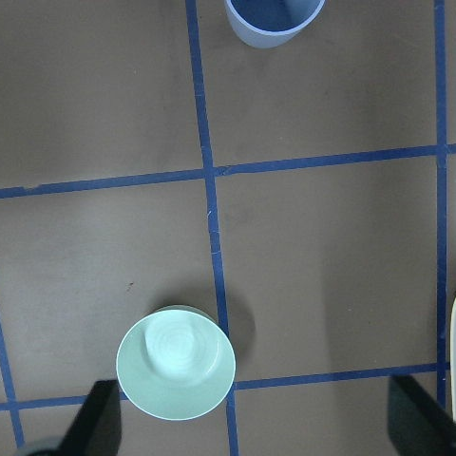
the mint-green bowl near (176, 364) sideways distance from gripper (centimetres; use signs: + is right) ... -5.9
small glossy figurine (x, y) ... Not found.
